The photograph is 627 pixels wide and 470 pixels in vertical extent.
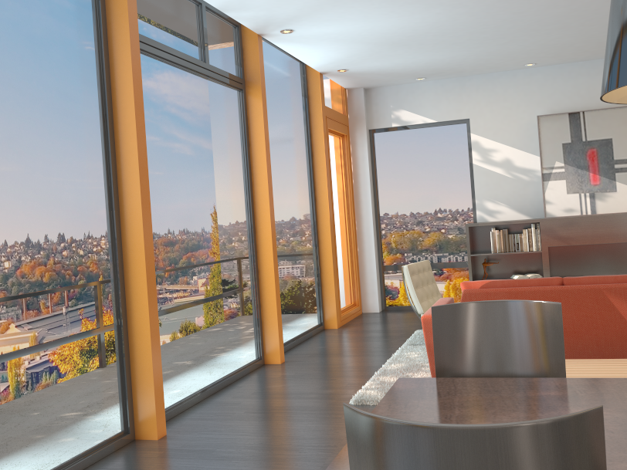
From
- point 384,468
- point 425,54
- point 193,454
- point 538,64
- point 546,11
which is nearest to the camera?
point 384,468

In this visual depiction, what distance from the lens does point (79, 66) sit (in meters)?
4.18

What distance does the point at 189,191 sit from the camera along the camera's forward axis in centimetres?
543

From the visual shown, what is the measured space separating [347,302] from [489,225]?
2.15 meters

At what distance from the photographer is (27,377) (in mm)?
3632

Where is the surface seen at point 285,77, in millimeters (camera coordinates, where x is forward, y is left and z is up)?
(7724, 319, 1786)

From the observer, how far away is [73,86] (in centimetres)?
412

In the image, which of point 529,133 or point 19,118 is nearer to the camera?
point 19,118

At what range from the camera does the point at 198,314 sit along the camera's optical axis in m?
5.46

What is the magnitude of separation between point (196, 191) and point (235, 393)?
1.65 m

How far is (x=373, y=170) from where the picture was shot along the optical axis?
9686 mm

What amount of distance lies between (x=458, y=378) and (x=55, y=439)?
2414 millimetres

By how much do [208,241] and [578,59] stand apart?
18.5ft

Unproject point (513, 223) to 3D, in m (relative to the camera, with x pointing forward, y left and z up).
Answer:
(8.43, -2.47, 0.14)

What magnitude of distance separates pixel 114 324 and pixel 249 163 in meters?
2.57

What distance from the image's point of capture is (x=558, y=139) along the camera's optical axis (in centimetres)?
868

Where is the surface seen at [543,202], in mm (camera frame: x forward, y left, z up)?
(8955, -3022, 427)

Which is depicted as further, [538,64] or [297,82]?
[538,64]

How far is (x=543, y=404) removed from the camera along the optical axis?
211 cm

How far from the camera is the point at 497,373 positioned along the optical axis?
263 centimetres

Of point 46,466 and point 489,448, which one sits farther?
point 46,466

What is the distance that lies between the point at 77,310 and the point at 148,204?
835mm

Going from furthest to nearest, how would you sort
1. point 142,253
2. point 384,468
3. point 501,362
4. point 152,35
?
point 152,35, point 142,253, point 501,362, point 384,468
